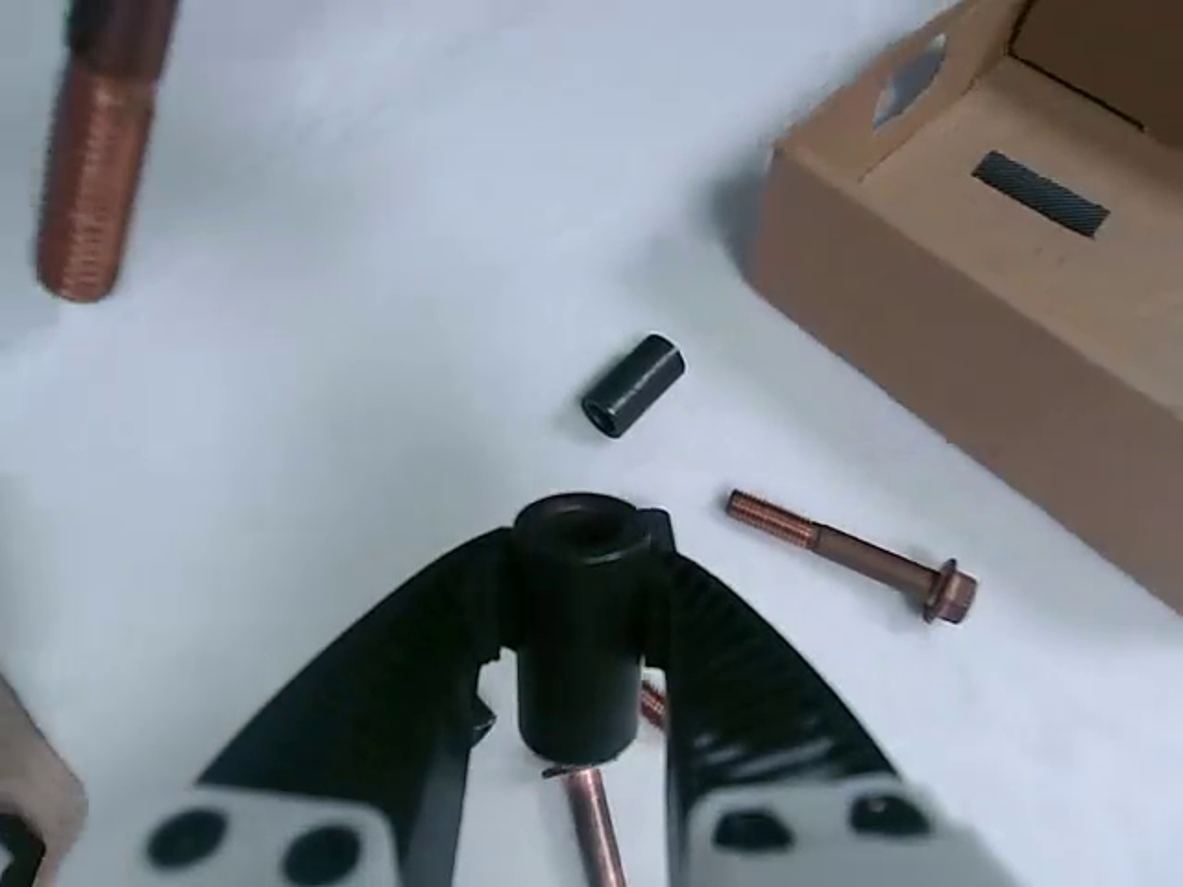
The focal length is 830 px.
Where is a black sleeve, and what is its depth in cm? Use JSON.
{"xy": [583, 619], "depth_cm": 12.4}
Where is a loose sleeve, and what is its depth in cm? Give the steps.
Pixel: (633, 387)
Endpoints: (592, 424), (672, 344)
Apparent size = sqrt((672 - 592)^2 + (424 - 344)^2) = 113 px
True size ≈ 3.7 cm
Depth = focal length * true size / apparent size = 830 * 3.7 / 113 = 27.2 cm
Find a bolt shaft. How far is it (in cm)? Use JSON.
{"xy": [596, 834], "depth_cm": 20.6}
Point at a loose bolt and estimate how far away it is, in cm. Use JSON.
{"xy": [851, 557], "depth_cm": 24.7}
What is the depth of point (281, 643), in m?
0.236
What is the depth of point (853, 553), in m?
0.247
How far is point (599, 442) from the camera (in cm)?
27.1
